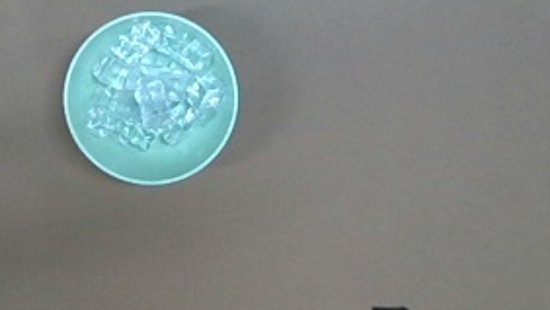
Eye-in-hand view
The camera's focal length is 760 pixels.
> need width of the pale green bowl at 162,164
13 cm.
